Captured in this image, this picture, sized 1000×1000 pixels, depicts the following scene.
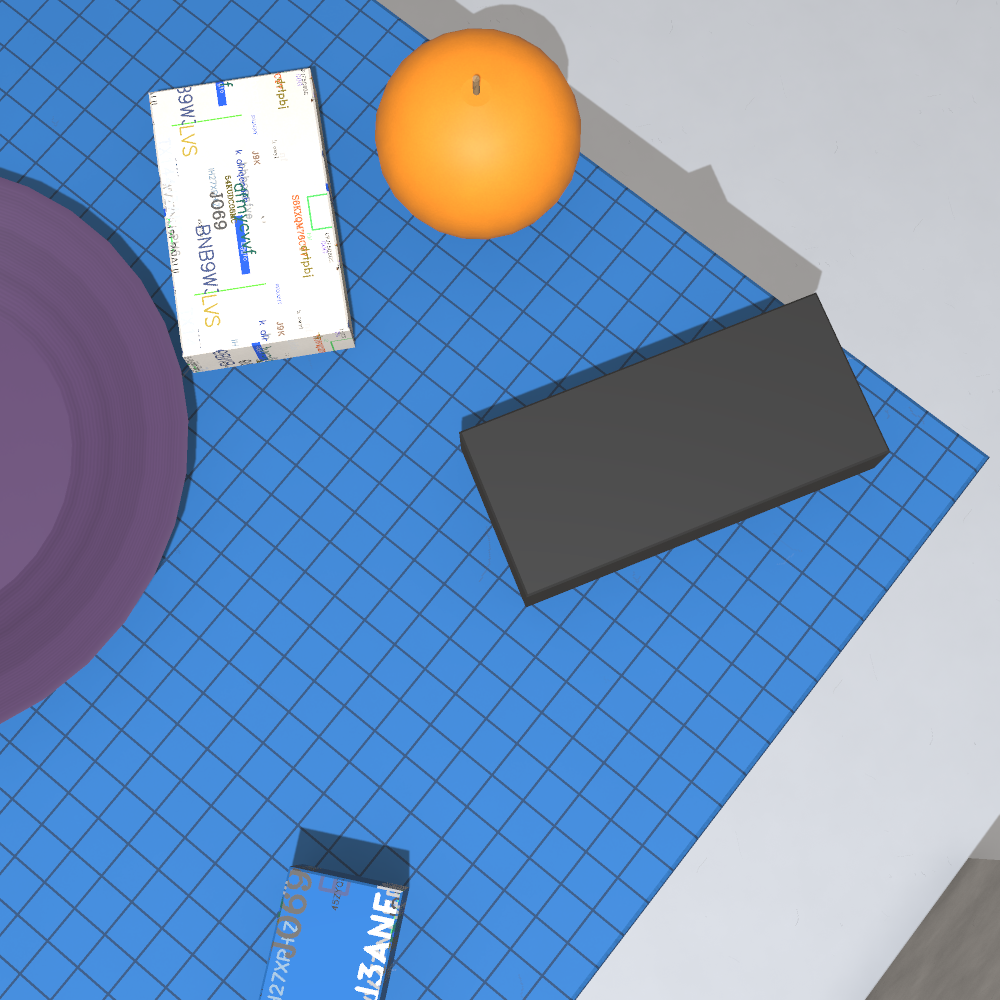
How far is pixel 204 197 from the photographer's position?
1.983 ft

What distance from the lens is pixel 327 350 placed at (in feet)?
2.01

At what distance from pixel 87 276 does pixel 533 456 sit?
0.605ft

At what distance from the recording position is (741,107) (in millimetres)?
1545

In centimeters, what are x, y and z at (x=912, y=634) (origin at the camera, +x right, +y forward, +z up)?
(37.4, 144.0, -12.2)

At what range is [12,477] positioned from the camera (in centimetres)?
60.2

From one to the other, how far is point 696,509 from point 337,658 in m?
0.14

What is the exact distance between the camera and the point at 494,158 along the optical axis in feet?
1.84

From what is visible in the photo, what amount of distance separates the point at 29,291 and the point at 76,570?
11.2 centimetres

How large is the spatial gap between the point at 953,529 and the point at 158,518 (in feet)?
3.39

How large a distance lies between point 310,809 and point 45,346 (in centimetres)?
20.4

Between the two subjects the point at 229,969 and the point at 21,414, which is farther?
the point at 21,414

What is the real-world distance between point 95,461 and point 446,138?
0.18m

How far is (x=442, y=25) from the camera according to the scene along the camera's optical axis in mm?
1564

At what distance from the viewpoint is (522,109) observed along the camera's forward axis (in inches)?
22.13

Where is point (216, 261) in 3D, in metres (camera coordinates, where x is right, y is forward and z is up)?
(-0.107, 0.599, 0.090)

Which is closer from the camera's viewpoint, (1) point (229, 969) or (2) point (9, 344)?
(1) point (229, 969)

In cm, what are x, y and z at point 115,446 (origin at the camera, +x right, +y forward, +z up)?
(-14.5, 59.8, 2.0)

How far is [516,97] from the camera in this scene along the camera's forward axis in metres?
0.56

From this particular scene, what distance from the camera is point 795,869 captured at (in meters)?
1.40

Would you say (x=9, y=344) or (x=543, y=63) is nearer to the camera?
(x=543, y=63)
